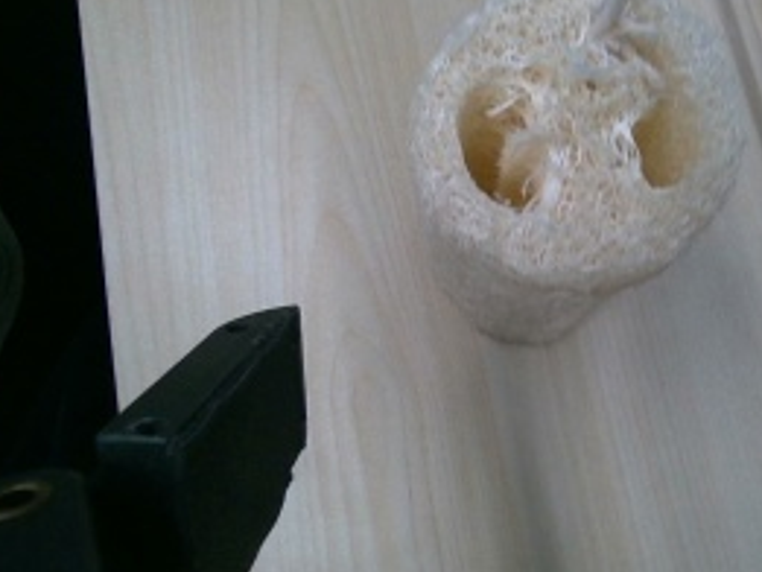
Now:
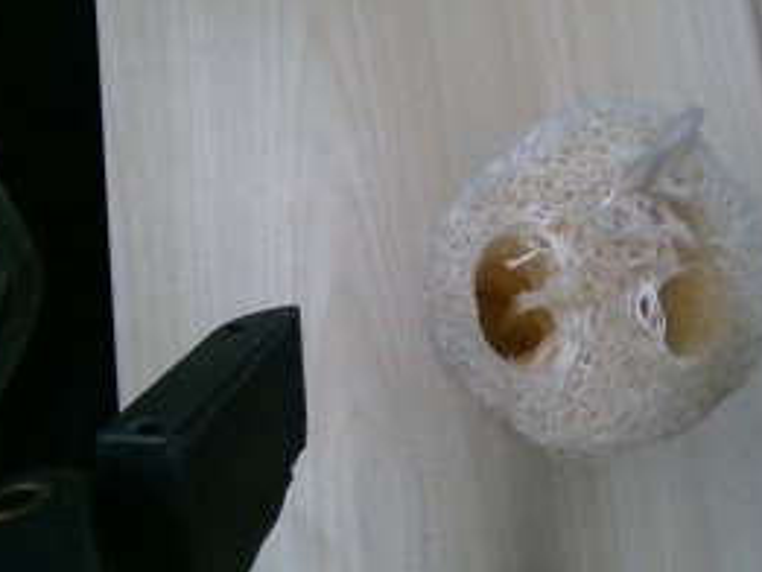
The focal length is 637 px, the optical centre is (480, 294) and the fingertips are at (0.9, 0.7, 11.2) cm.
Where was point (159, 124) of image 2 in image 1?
[141, 73]
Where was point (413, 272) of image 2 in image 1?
[397, 196]
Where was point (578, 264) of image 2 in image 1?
[555, 103]
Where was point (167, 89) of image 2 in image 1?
[149, 42]
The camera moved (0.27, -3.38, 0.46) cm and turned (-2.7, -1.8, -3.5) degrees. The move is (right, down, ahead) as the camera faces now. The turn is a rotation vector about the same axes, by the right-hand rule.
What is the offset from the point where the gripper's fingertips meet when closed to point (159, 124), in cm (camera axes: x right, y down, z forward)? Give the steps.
In image 1: (141, 73)
Lens distortion: small
With the camera's turn undone = (141, 73) rotated by (2.7, 1.8, 3.5) degrees = (175, 23)
Shift in y = 23 - 124 = -101 px
Pixels from centre = 23 - 294 = -271 px
Depth = (focal length * move down - pixels from centre * move ahead) / shift = (637 * (-3.38) - (-271) * 0.46) / (-101) = (-2153.06 - (-124.66)) / (-101) = -2028.4 / (-101) = 20.1 cm
Right of the camera = (x - centre x) * depth / focal length = (159 - 480) * 20.1 / 637 = -10.1 cm
Down from the camera = (y - centre y) * depth / focal length = (124 - 294) * 20.1 / 637 = -5.4 cm
From the fingertips = (right, down, depth) - fingertips = (-10.1, -5.4, 20.1) - (0.9, 0.7, 11.2) = (-11.0, -6.1, 8.9) cm
Between the fingers? no
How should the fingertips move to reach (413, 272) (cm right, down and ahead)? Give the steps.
In image 1: (397, 196)
Lens distortion: small
With the camera's turn undone = (397, 196) rotated by (2.7, 1.8, 3.5) degrees = (424, 161)
Shift in y = 161 - 272 = -111 px
Pixels from centre = 161 - 294 = -133 px
Depth = (focal length * move down - pixels from centre * move ahead) / shift = (637 * (-3.38) - (-133) * 0.46) / (-111) = (-2153.06 - (-61.18)) / (-111) = -2091.88 / (-111) = 18.8 cm
Right of the camera = (x - centre x) * depth / focal length = (413 - 480) * 18.8 / 637 = -2.0 cm
Down from the camera = (y - centre y) * depth / focal length = (272 - 294) * 18.8 / 637 = -0.6 cm
From the fingertips = (right, down, depth) - fingertips = (-2.0, -0.6, 18.8) - (0.9, 0.7, 11.2) = (-2.9, -1.3, 7.6) cm
Between the fingers? no
